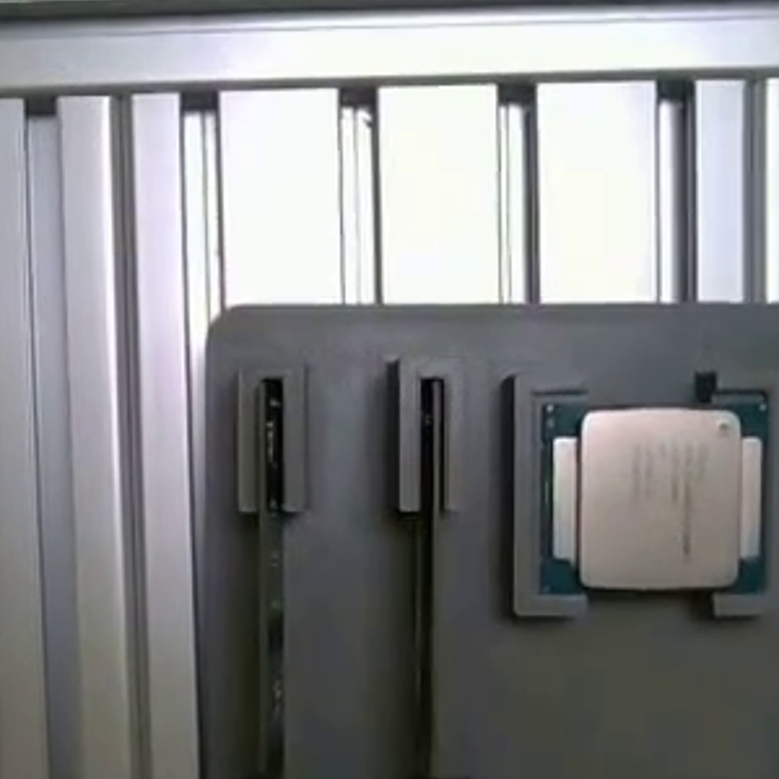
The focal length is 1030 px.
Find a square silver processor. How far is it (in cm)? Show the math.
Pixel: (663, 502)
Edge pixels: (663, 408), (663, 588)
Size in the image = 588 − 408 = 180 px
Real size ≈ 4.2 cm
Depth = focal length × real size ÷ size in the image = 1030 × 4.2 ÷ 180 = 24.0 cm
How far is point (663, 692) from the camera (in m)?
0.252
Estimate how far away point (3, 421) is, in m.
0.260
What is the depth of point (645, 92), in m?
0.253
